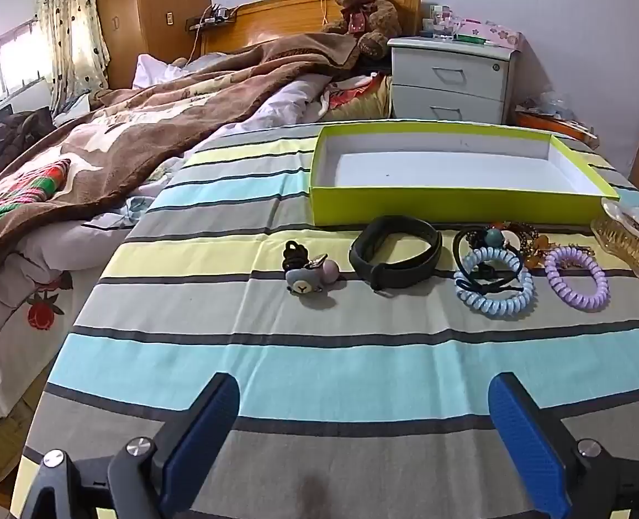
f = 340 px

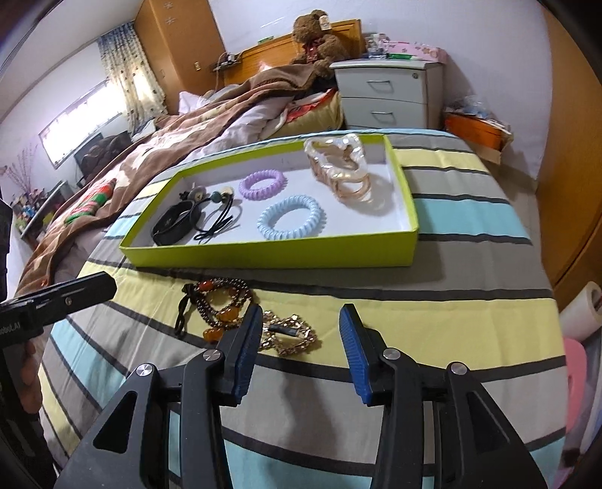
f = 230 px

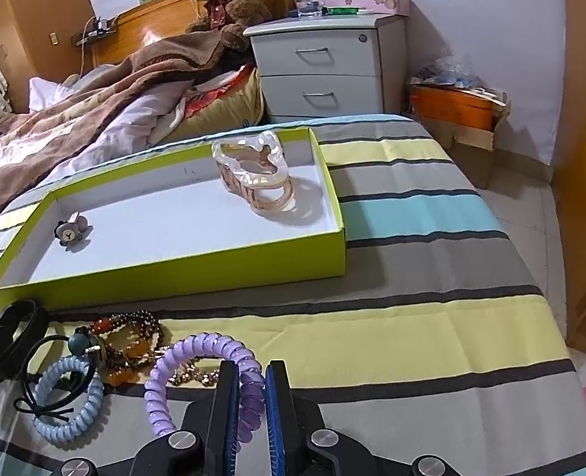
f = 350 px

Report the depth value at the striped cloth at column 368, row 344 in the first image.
Along the camera's viewing axis, the striped cloth at column 368, row 344 in the first image is 177 millimetres out.
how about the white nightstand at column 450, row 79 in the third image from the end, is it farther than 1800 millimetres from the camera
nope
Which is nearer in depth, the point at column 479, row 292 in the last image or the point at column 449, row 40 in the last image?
In the comparison between the point at column 479, row 292 in the last image and the point at column 449, row 40 in the last image, the closer to the camera is the point at column 479, row 292 in the last image.
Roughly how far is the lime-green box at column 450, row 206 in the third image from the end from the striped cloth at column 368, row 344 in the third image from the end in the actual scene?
A straight line from the lime-green box at column 450, row 206 in the third image from the end to the striped cloth at column 368, row 344 in the third image from the end would be 130 millimetres long.
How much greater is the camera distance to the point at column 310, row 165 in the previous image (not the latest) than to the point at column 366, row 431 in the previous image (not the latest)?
The additional distance from the camera to the point at column 310, row 165 in the previous image (not the latest), beyond the point at column 366, row 431 in the previous image (not the latest), is 141 millimetres.
